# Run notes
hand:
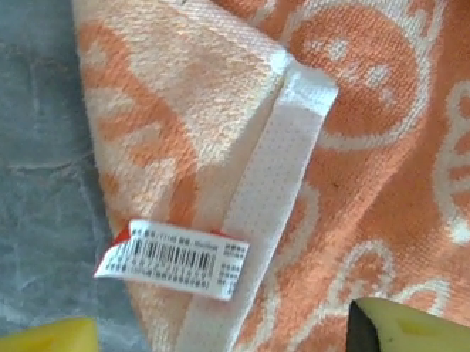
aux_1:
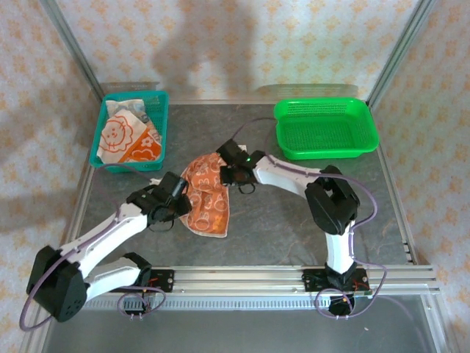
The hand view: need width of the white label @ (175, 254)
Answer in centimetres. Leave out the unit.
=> 1.5
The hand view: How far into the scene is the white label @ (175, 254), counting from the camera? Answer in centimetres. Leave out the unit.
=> 14.7
